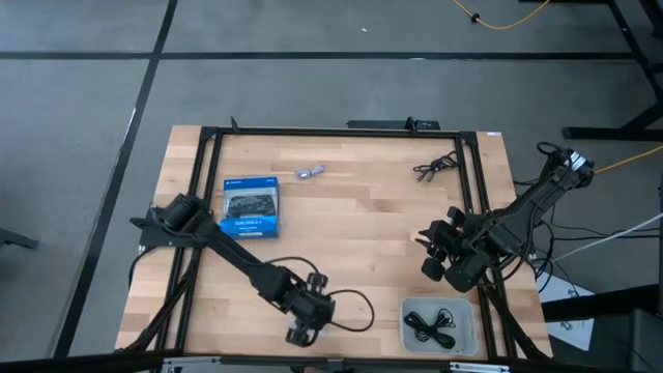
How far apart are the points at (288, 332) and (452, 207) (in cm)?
50.6
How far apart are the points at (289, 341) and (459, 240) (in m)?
0.47
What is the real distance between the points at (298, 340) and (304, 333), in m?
0.02
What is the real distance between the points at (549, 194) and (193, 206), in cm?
72.7
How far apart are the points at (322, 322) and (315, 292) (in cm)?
14.5
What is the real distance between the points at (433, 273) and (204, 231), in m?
0.51
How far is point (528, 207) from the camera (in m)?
0.66
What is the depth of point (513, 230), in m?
0.65
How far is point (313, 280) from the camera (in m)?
0.86
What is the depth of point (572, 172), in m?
0.66
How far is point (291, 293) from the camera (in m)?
0.72
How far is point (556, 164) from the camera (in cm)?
70.3
